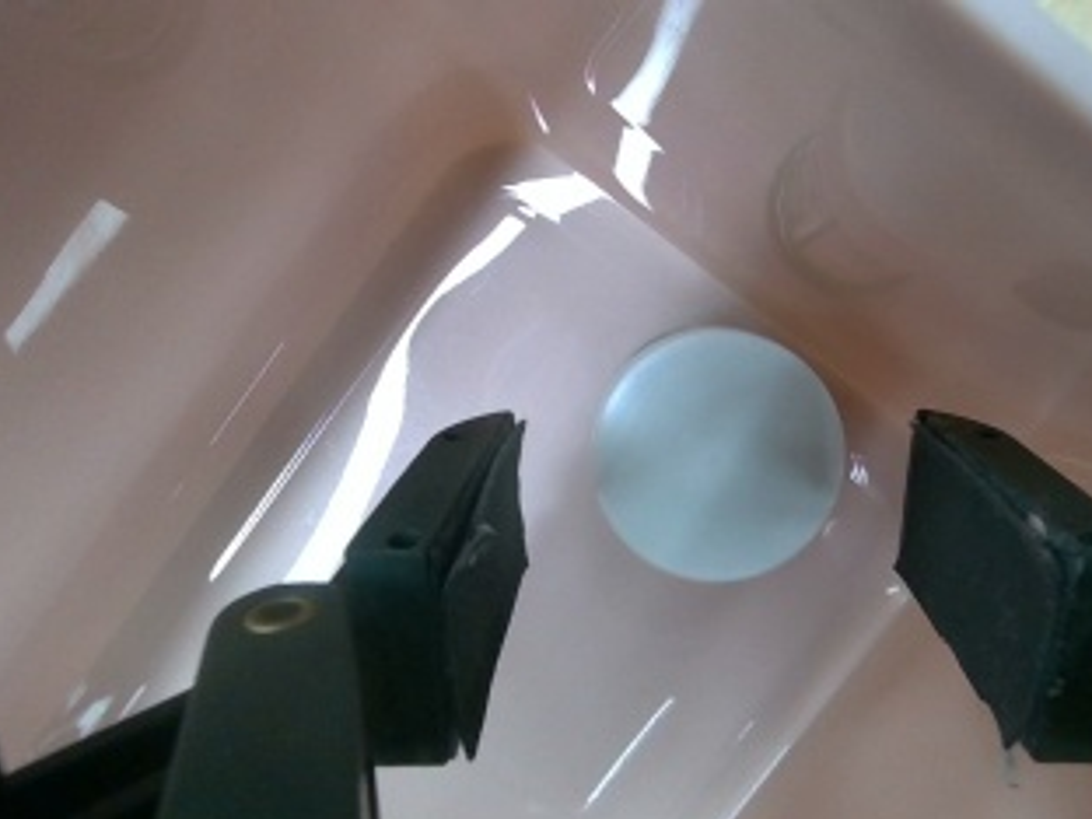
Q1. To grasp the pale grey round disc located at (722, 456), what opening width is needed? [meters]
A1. Around 0.054 meters, I'd say.

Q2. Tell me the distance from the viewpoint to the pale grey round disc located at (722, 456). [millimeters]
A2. I'd say 166 millimeters.

